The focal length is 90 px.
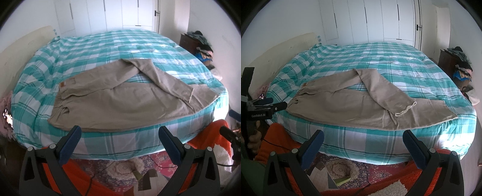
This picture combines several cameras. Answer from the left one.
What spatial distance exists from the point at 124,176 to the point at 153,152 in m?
0.423

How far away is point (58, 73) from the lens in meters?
0.610

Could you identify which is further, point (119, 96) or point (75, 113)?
point (119, 96)

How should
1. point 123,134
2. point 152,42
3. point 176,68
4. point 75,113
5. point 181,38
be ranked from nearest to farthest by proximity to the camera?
point 123,134
point 75,113
point 176,68
point 152,42
point 181,38

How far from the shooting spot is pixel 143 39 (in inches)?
36.16

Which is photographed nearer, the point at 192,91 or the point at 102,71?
the point at 192,91

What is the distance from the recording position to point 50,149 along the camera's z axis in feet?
0.189

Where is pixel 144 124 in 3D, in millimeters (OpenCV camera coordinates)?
(84, 80, 292)

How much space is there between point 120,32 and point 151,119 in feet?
4.784

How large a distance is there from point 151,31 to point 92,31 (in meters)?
1.415

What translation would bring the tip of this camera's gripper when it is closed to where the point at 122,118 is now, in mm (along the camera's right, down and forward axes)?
(10, 32, 193)

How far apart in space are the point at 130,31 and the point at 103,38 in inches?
20.86

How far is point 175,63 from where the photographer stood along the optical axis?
0.587m

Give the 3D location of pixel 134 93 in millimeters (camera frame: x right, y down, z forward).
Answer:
(66, -26, 411)

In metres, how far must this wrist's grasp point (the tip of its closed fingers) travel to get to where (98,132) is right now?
0.191

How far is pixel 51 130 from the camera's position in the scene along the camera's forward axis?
295mm

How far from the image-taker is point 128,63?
546mm

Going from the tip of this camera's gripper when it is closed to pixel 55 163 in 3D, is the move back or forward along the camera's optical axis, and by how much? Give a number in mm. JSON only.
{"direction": "back", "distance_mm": 87}

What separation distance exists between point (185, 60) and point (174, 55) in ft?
0.362

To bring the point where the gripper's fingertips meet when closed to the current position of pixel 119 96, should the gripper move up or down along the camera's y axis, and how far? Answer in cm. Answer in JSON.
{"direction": "up", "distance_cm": 4.8}

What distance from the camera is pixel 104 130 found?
0.950 feet

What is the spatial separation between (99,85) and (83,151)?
30.4 cm

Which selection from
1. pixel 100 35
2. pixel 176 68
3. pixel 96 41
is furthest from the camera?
pixel 100 35

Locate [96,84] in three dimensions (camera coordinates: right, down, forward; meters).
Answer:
(-0.112, -0.074, 0.443)

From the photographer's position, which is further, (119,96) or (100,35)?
(100,35)

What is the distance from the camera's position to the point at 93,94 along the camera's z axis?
414 millimetres

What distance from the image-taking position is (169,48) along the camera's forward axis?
76.2 centimetres
